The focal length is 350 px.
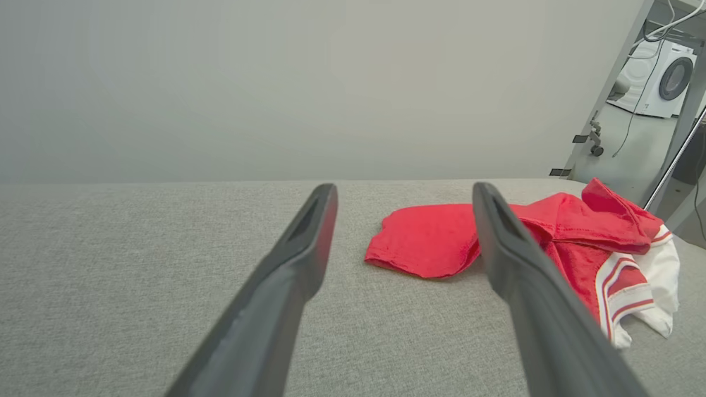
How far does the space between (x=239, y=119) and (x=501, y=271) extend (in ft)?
1.91

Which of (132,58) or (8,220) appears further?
(132,58)

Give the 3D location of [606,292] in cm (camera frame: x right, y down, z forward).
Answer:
(21.5, 8.1, 27.4)

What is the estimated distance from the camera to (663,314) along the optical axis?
1.018 feet

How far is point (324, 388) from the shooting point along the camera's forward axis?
0.723 ft

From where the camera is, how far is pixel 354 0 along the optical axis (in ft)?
1.68

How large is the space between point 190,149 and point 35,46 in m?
0.24

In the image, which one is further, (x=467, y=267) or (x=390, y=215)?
(x=390, y=215)

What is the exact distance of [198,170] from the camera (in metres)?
0.63

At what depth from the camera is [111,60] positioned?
0.51 metres

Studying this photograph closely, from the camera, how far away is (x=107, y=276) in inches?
10.63

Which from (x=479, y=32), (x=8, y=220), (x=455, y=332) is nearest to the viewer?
(x=455, y=332)

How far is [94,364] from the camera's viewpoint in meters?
0.22

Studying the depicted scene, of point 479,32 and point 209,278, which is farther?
point 479,32

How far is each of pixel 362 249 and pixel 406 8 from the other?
0.42 m

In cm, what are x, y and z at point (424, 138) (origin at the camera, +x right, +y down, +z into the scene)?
(14.5, -12.2, 67.8)

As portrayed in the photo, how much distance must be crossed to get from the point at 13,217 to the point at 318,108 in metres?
0.41

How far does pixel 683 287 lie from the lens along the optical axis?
35.8 centimetres

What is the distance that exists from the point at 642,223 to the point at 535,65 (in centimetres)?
43.4

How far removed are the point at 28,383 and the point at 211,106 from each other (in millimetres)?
452

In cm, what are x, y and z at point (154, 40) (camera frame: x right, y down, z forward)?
(-28.9, -23.1, 50.7)

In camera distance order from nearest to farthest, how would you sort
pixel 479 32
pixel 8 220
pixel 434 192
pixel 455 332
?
1. pixel 455 332
2. pixel 8 220
3. pixel 434 192
4. pixel 479 32

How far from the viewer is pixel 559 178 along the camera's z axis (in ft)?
2.67
